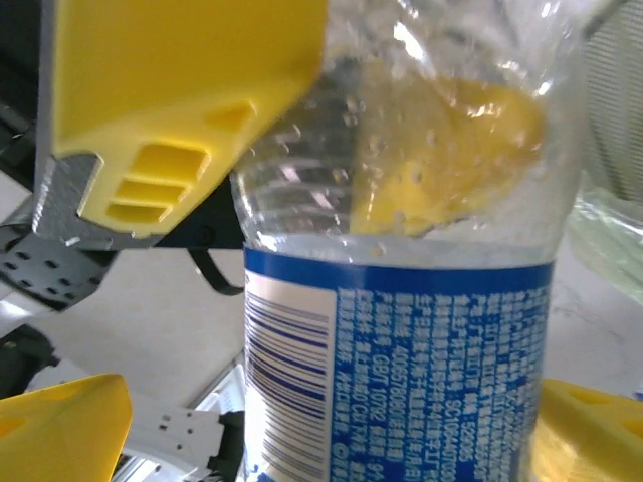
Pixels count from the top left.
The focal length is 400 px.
estimated depth of the barcode @ x=288, y=387: 6.2 cm.
direct distance point x=453, y=309–the barcode @ x=288, y=387: 2.8 cm.
lens-to-point x=45, y=460 distance: 6.7 cm.
point x=118, y=209 distance from viewpoint: 7.2 cm.
point x=210, y=416 to point x=45, y=460 straight line: 42.1 cm.
point x=34, y=435 depth from viewpoint: 6.5 cm.
